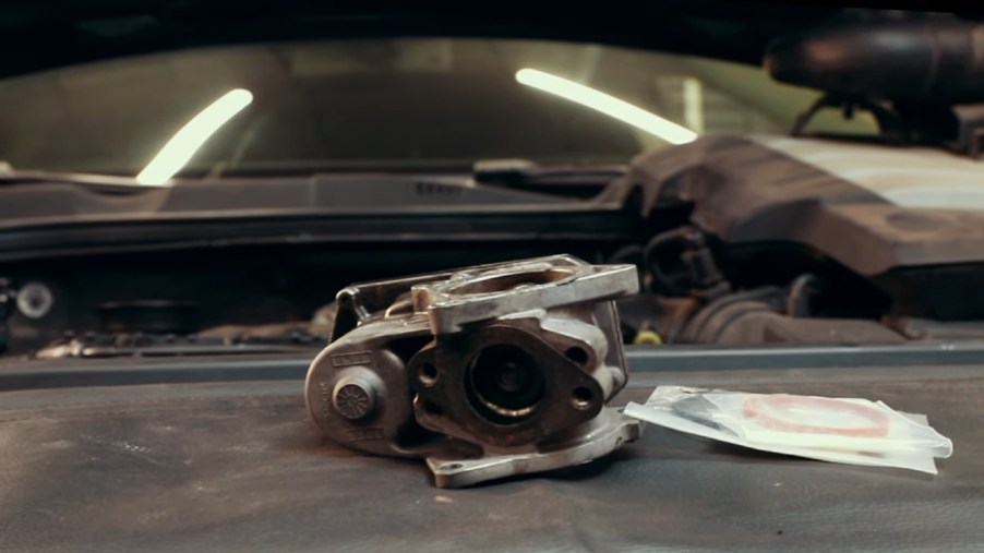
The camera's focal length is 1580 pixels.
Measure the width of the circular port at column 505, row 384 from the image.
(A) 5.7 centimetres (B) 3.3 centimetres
(B) 3.3 centimetres
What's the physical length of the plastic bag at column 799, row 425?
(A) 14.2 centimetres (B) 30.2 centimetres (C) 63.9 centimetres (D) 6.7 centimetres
(A) 14.2 centimetres
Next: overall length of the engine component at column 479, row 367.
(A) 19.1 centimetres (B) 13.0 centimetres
(B) 13.0 centimetres
